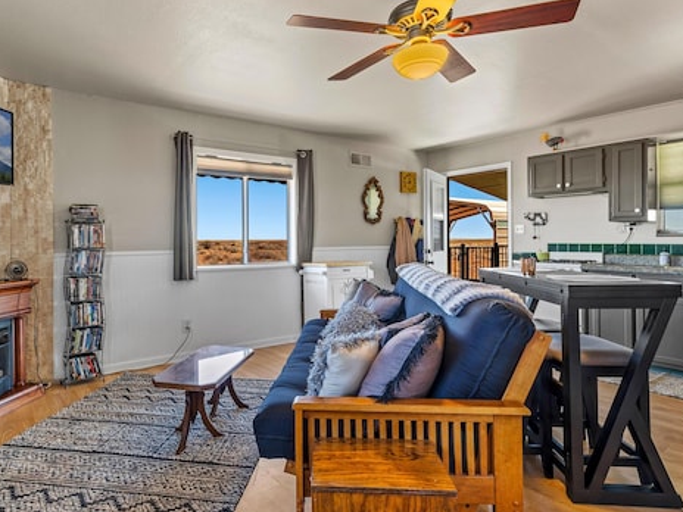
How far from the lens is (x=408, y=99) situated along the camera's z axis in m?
4.07

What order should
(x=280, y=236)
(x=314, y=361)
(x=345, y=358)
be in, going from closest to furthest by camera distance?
(x=345, y=358), (x=314, y=361), (x=280, y=236)

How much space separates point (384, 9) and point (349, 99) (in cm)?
159

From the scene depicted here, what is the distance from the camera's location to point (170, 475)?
2.14 meters

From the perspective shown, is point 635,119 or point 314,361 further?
point 635,119

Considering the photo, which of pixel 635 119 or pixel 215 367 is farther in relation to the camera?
pixel 635 119

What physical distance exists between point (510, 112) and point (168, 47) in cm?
339

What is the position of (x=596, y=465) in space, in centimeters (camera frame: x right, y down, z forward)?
(111, 92, 213)

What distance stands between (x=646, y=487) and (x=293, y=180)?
156 inches

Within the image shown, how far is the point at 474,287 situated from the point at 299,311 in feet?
11.4

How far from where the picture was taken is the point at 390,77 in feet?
11.5

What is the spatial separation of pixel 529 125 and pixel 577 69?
5.67 feet

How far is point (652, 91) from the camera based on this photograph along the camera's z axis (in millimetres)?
4120

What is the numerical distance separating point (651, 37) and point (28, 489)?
435 cm

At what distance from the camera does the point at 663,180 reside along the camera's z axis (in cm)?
463

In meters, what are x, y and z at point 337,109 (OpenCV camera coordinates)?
(-0.05, -1.44, 4.29)

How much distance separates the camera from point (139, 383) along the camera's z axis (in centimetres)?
349

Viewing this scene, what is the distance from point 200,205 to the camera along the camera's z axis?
4491 millimetres

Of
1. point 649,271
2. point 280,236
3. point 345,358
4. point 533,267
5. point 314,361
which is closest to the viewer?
point 345,358

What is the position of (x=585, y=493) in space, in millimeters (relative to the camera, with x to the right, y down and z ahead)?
(1049, 1034, 2105)

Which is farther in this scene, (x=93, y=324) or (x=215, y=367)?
(x=93, y=324)

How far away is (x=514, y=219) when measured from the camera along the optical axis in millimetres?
5652

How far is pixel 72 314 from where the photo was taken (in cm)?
339
